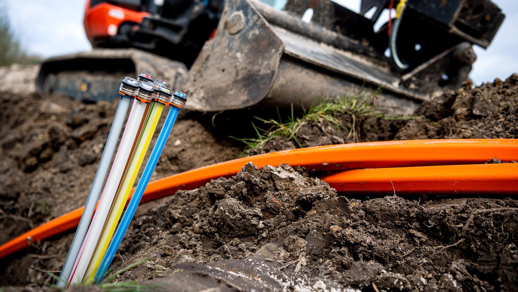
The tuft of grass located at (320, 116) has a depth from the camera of one thousand forty-three millimetres.
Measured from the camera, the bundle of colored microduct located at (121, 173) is six hundred thirty-eight millimetres away.
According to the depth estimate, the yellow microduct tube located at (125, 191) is six hundred fifty millimetres from the camera.
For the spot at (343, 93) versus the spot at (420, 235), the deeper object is the spot at (343, 93).
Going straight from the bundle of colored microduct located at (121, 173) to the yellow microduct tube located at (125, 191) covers twenty-nine millimetres.
